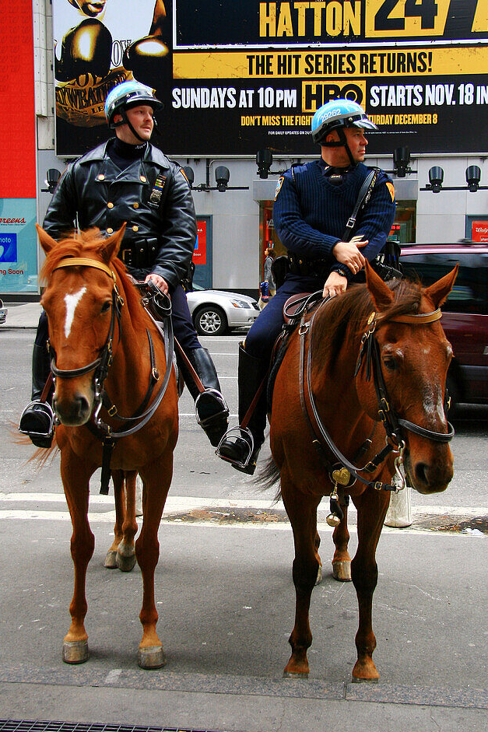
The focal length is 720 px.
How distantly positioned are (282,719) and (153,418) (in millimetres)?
1518

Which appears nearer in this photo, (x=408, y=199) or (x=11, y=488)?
(x=11, y=488)

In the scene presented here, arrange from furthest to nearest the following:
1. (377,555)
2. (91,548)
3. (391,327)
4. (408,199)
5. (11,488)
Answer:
1. (408,199)
2. (11,488)
3. (377,555)
4. (91,548)
5. (391,327)

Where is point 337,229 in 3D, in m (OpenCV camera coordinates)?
(0.55, -0.80, 4.20)

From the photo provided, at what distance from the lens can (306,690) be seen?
11.1 ft

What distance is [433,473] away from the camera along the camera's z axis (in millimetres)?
2559

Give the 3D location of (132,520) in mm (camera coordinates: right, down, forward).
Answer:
(-752, 1041, 4892)

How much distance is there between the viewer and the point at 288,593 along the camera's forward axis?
4.50 meters

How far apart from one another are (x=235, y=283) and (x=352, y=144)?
20.6 meters

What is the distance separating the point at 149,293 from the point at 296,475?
134 centimetres

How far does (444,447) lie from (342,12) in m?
23.6

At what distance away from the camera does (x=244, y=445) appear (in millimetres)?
4371

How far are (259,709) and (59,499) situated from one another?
358 centimetres

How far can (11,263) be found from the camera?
2521 cm

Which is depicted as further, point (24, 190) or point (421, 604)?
point (24, 190)

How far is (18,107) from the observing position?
970 inches

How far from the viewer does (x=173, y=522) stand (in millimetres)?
5744

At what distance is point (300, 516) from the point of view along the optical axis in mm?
3563

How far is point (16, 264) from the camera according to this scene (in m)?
25.2

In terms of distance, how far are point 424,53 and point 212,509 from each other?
2118 cm

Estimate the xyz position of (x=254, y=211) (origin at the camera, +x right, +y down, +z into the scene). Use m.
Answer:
(0.34, -5.22, 24.19)

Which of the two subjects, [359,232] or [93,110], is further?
[93,110]

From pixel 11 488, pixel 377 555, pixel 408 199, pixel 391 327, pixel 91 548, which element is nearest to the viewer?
pixel 391 327
